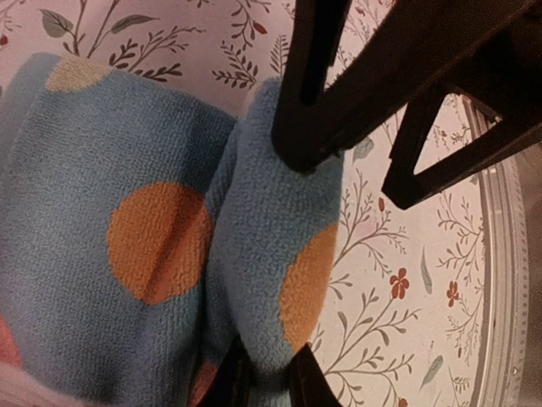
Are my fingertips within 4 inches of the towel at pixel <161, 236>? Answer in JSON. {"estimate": true}
